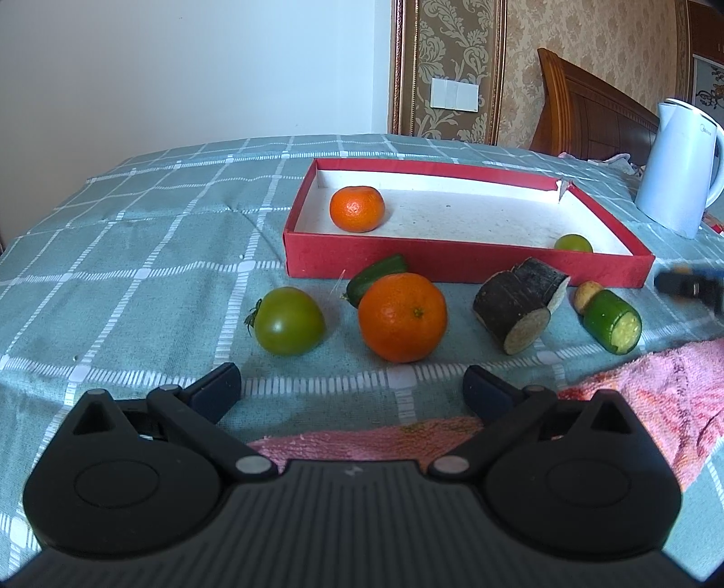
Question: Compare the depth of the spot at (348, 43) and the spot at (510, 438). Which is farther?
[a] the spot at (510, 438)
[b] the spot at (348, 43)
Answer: [b]

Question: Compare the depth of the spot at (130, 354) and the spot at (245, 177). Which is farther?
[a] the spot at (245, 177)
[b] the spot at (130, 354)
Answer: [a]

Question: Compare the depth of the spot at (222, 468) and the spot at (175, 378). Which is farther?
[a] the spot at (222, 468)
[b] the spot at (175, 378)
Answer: [b]

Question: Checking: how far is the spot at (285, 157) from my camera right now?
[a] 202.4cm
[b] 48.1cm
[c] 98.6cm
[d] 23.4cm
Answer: [b]

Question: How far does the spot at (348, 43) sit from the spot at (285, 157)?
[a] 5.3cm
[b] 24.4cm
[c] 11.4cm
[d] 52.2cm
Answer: [d]

